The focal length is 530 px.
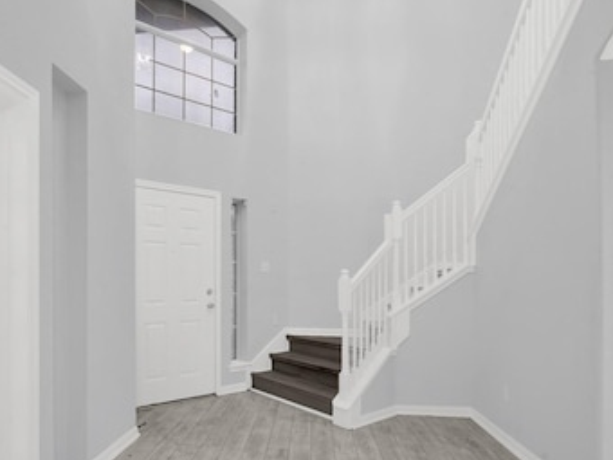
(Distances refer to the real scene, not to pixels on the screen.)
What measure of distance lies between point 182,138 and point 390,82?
2596 mm

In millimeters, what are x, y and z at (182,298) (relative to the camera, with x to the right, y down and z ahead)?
(-1260, 701, 5208)

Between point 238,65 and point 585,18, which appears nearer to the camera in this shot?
point 585,18

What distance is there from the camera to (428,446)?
3.73 meters

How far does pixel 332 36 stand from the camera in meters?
6.64

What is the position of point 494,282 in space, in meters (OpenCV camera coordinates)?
(1.46, 0.43, 4.23)

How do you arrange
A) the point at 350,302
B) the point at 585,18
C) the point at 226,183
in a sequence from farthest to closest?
1. the point at 226,183
2. the point at 350,302
3. the point at 585,18

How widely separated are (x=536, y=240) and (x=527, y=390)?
38.6 inches

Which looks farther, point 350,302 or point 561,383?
point 350,302

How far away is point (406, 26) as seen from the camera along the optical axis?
6.55m

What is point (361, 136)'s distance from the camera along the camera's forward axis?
6.47 meters

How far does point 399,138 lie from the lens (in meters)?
6.41

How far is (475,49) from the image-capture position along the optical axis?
6457mm

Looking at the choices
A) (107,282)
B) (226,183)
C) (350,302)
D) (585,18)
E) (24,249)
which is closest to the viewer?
(24,249)

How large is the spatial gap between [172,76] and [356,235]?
2.69 m

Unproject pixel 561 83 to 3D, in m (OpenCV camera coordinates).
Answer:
(1.38, -0.78, 3.12)

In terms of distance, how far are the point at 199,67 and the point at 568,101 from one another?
160 inches

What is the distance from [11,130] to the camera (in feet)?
8.05

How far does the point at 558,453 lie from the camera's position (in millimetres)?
3010

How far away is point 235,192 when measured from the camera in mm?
5876

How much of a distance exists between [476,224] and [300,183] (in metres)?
2.40

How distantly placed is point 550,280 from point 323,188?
3.54 metres
